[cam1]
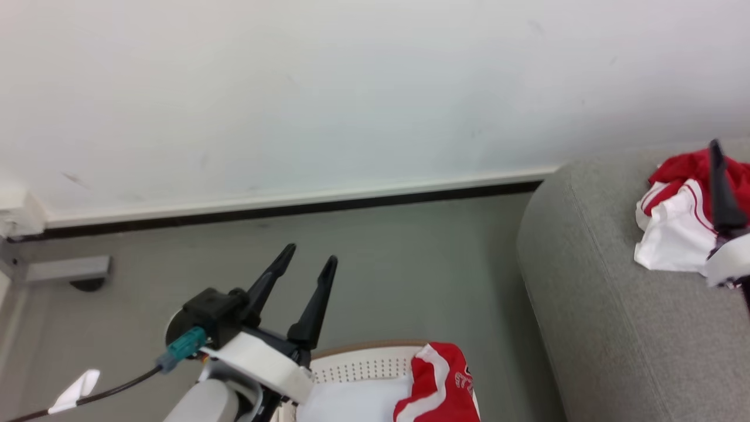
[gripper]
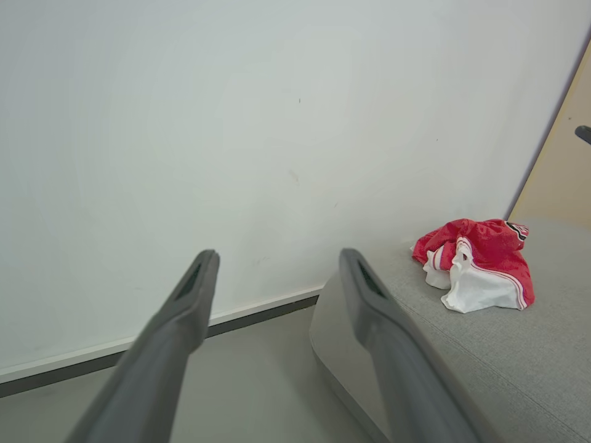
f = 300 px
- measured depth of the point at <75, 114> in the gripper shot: 43 cm
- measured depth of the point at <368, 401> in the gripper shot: 53 cm
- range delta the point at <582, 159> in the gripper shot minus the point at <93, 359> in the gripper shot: 63 cm
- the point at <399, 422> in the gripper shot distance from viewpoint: 6 cm
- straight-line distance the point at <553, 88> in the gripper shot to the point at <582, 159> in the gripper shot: 32 cm
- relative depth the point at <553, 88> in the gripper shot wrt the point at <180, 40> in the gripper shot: 82 cm
